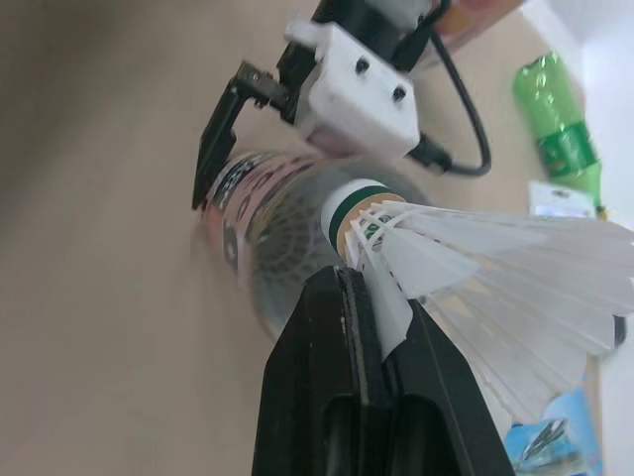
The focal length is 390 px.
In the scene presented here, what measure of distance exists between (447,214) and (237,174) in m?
0.118

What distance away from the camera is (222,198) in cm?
18.8

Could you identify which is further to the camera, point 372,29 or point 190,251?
point 190,251

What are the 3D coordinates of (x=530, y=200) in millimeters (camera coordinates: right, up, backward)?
(270, 49, -487)

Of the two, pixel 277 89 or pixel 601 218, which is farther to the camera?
pixel 601 218

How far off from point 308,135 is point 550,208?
45.4cm

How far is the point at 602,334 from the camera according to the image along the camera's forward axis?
0.093 metres

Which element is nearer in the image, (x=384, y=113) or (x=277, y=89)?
(x=384, y=113)

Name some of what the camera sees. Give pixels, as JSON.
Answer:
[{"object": "shuttlecock", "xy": [466, 269]}]

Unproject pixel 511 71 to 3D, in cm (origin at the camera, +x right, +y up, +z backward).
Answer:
(26.8, 23.1, -52.9)

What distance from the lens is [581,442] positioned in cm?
43.4

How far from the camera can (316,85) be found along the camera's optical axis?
0.129 m

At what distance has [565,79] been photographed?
0.501 meters

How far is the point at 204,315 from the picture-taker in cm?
23.1

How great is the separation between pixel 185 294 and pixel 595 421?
1.701 feet

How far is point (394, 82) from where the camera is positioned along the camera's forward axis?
140 mm

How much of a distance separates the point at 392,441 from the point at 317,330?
0.021 metres

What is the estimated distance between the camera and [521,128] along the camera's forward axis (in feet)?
1.690
